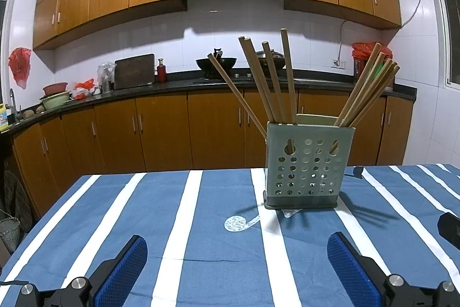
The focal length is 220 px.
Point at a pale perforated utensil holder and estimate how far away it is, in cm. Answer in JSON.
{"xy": [303, 174], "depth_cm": 32.4}
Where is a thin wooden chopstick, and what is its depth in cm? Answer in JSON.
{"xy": [364, 80], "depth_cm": 24.3}
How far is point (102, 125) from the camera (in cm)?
139.7
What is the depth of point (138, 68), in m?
1.690
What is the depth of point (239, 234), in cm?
29.9
